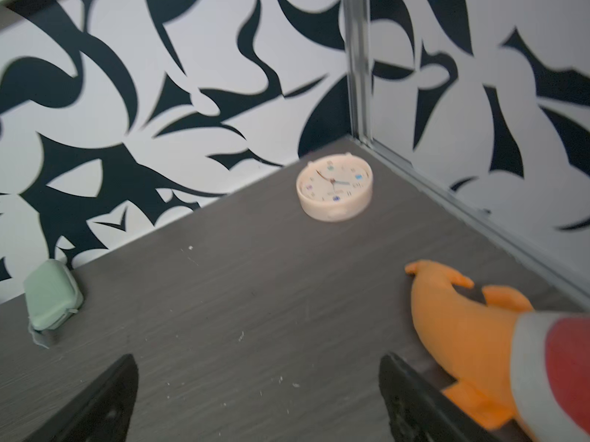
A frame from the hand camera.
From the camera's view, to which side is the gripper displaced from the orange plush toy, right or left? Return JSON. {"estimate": "left"}
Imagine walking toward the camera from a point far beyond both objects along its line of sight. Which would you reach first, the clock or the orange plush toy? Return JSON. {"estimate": "the clock"}
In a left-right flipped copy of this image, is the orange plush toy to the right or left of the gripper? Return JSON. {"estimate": "left"}
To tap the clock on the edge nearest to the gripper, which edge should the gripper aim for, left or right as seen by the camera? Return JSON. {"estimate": "left"}
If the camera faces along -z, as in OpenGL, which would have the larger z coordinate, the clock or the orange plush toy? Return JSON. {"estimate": "the orange plush toy"}
